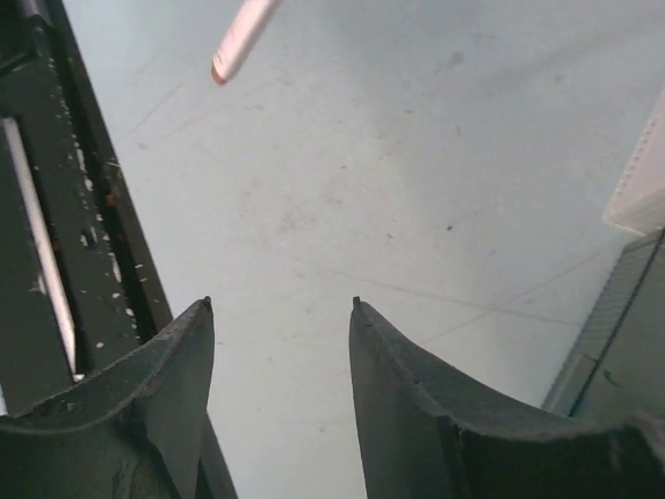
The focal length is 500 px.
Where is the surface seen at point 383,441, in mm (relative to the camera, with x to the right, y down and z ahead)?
(10, 38, 99)

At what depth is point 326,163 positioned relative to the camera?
14.57 inches

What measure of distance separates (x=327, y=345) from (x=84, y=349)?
0.603 ft

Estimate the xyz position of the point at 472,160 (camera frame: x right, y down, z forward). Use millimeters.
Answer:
(97, -62, 360)

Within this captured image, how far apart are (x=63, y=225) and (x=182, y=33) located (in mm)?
186

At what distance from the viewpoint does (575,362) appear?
0.30m

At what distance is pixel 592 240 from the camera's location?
0.34m

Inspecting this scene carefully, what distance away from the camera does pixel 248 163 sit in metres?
0.38

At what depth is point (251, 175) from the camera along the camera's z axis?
1.228 feet

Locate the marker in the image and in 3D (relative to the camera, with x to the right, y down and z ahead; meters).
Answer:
(246, 35), at (-0.036, -0.088, 0.203)

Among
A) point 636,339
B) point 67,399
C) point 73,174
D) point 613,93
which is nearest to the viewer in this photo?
point 67,399

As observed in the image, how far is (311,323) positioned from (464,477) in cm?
29.5

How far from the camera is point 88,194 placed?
384mm

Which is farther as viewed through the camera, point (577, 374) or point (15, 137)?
point (15, 137)

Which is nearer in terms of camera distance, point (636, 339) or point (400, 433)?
point (400, 433)

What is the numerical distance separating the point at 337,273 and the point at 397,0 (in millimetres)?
215

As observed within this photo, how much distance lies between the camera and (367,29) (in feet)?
1.27

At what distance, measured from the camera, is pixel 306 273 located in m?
0.36
